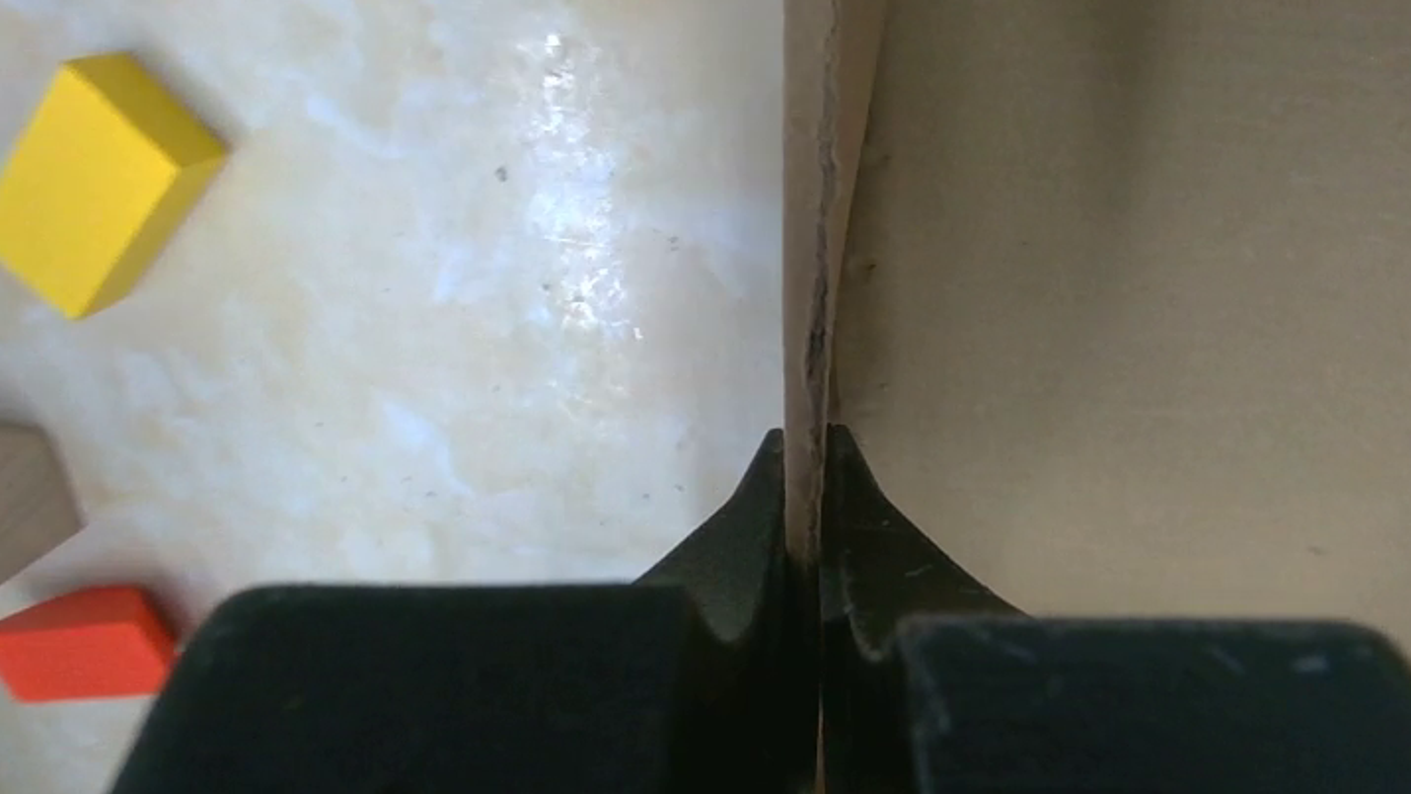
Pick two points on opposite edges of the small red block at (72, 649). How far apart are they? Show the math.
Actual span ≈ 2.7 cm
Opposite edges: (69, 595), (76, 698)
Apparent span = sqrt((76 - 69)^2 + (698 - 595)^2) = 103 px
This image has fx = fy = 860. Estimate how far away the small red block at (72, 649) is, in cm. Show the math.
Depth = focal length * actual span / apparent span = 860 * 2.7 / 103 = 22.5 cm
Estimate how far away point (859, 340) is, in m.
0.151
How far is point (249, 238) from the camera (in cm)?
17.1
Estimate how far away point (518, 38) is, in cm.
14.6
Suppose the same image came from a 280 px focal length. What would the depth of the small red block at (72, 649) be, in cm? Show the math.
Depth = focal length * actual span / apparent span = 280 * 2.7 / 103 = 7.3 cm
